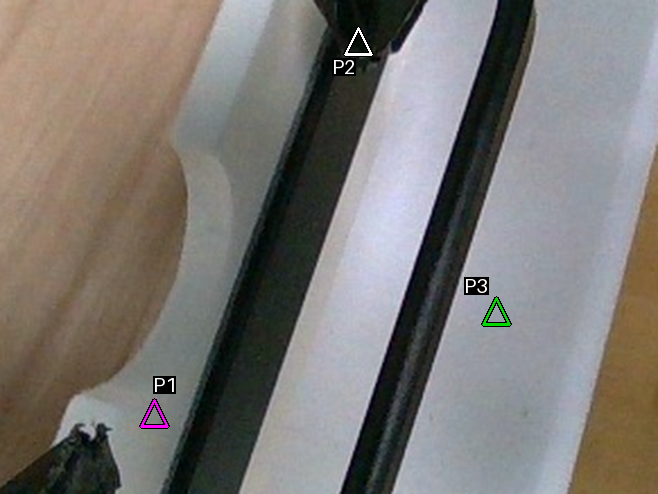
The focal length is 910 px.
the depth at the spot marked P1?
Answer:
5.7 inches
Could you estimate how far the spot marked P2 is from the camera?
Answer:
5.9 inches
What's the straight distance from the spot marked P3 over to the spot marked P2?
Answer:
7.2 inches
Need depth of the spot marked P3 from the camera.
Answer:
12.4 inches
